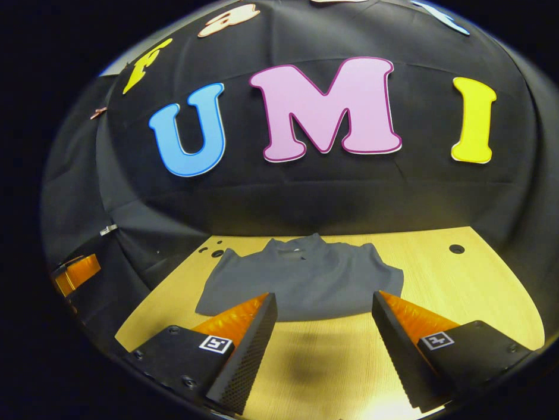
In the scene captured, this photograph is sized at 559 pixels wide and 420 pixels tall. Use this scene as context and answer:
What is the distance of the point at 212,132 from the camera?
0.487m

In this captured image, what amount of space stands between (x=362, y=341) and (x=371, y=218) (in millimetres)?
435

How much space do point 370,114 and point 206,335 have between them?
0.518 meters

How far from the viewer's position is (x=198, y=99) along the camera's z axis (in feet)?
1.417

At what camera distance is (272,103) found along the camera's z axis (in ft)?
1.357

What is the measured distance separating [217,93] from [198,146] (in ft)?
0.606

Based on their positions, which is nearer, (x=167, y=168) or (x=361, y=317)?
(x=361, y=317)

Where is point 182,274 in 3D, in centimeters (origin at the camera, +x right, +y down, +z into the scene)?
(-37.4, 25.8, 60.8)

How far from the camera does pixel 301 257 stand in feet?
1.897

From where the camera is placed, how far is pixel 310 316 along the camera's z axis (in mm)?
346

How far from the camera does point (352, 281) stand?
0.408 metres

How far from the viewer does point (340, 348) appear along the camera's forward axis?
0.254 m

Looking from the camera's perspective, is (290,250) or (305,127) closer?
(305,127)

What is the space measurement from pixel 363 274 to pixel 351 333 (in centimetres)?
17.8

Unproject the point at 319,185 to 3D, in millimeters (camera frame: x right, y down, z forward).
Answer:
(111, -80, 533)

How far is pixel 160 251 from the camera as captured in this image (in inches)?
34.90
